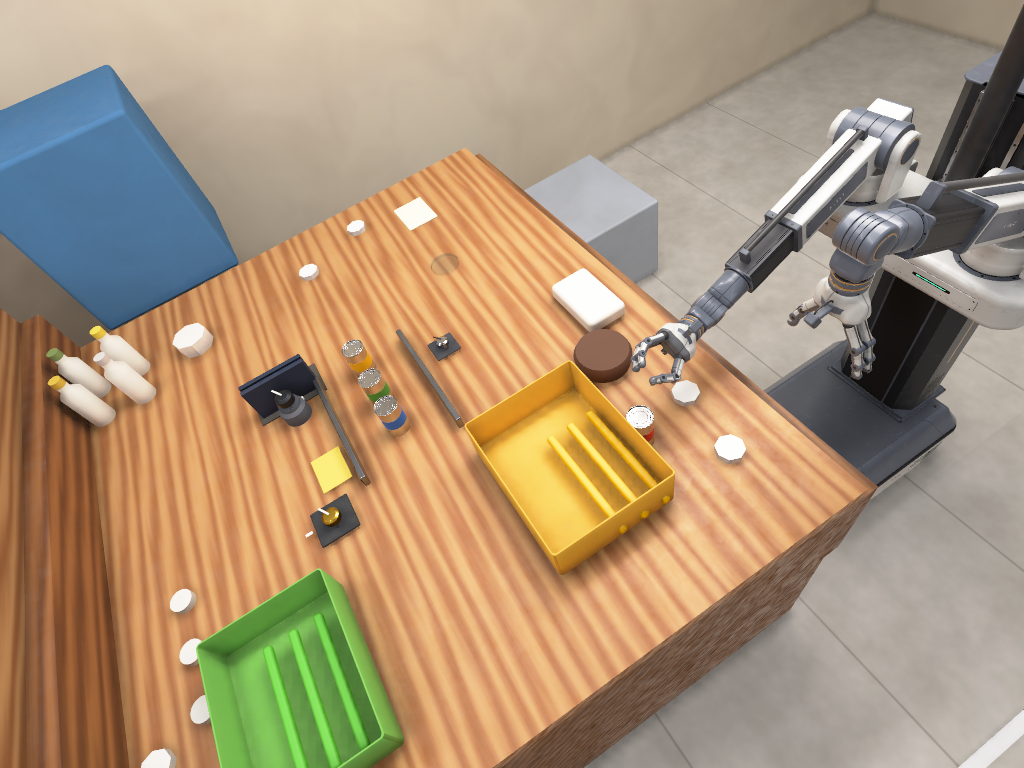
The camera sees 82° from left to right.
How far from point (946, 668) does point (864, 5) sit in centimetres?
406.5

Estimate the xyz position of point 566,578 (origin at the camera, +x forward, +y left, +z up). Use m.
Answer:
(1.213, -0.113, -0.404)

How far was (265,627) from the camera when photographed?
125.2 cm

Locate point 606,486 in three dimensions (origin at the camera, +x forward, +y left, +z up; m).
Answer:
(1.310, -0.212, -0.230)

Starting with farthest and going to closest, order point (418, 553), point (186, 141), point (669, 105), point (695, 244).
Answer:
point (669, 105) > point (695, 244) > point (186, 141) > point (418, 553)

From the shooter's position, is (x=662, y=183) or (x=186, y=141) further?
(x=662, y=183)

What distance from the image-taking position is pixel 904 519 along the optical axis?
6.513 ft

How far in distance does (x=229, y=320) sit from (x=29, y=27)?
3.774ft

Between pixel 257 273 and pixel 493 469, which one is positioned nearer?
pixel 493 469

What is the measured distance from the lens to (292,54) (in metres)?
2.34

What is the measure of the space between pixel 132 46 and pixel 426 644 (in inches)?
89.06

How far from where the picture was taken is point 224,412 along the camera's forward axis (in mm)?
1684

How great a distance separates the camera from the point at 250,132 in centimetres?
244.0

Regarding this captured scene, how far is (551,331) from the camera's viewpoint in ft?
5.32

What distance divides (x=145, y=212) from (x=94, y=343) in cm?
49.6

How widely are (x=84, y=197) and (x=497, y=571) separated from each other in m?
1.67

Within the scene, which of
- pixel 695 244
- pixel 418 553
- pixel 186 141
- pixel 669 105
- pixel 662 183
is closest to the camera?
pixel 418 553

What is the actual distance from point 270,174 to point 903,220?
2.49 meters

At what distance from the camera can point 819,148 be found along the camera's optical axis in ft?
10.47

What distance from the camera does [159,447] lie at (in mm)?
1654

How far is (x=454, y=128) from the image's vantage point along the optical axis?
2.90m

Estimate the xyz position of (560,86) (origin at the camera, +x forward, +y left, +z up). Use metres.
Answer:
(3.054, -0.253, 1.554)

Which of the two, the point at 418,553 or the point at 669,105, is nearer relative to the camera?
the point at 418,553
